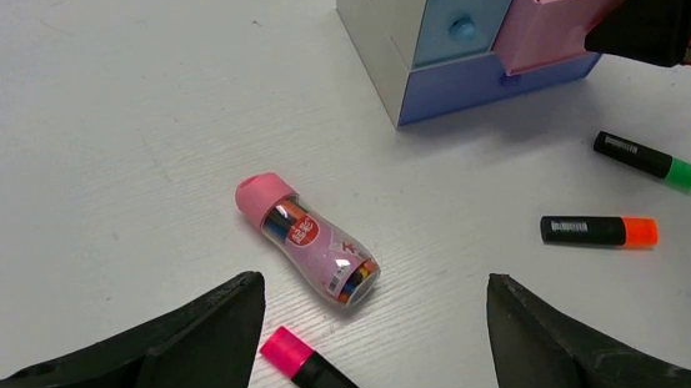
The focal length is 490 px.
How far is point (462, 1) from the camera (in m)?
0.349
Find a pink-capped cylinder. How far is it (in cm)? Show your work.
Position in the image: (334, 262)
Edge pixels: (287, 255), (324, 218)
Apparent size = sqrt((324 - 287)**2 + (255 - 218)**2) = 52 px
Physical size ~ 4.0 cm
Depth = focal length * physical size / apparent size = 490 * 4.0 / 52 = 37.7 cm
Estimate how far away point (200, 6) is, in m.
0.504
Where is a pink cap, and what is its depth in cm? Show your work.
Position in the image: (259, 194)
Edge pixels: (242, 213), (279, 177)
Apparent size = sqrt((279 - 242)**2 + (213 - 177)**2) = 52 px
Physical size ~ 4.0 cm
Depth = focal length * physical size / apparent size = 490 * 4.0 / 52 = 37.7 cm
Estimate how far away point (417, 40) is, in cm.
37.1
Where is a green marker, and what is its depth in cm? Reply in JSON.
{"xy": [679, 174], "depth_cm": 47.4}
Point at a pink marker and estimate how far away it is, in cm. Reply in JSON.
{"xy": [309, 371], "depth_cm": 35.5}
